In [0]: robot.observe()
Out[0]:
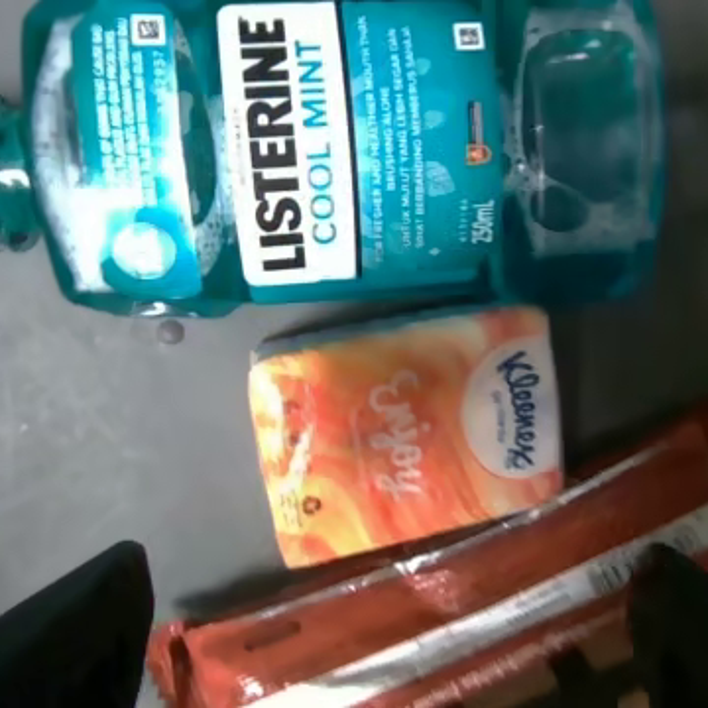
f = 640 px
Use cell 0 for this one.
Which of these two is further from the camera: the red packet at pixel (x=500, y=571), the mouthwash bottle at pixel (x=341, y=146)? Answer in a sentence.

The red packet is further away.

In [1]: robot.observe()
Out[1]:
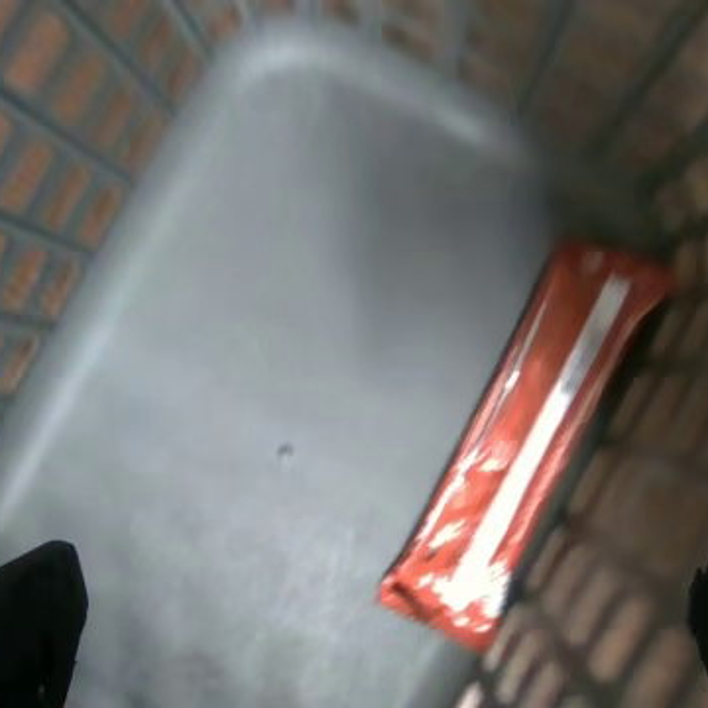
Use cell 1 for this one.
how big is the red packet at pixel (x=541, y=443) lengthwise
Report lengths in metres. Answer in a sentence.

That's around 0.175 m.

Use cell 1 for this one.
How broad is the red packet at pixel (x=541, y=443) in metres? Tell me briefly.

About 0.044 m across.

